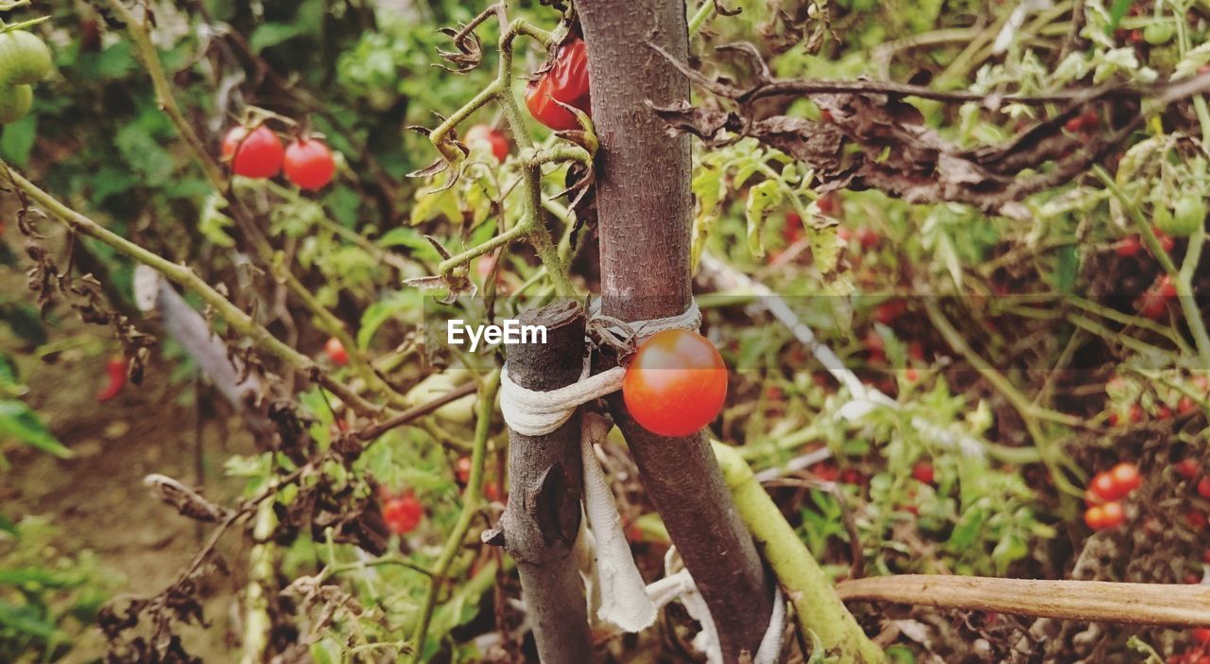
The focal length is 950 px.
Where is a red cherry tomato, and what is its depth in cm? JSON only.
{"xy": [675, 383], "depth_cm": 23.8}
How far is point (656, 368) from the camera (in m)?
0.241
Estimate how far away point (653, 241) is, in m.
0.255
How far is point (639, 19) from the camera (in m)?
0.236
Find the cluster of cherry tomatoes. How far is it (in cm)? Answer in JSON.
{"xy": [279, 158], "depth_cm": 41.8}
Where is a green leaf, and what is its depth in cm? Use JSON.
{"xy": [759, 211], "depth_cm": 31.4}
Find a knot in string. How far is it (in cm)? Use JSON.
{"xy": [587, 387], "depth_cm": 25.6}
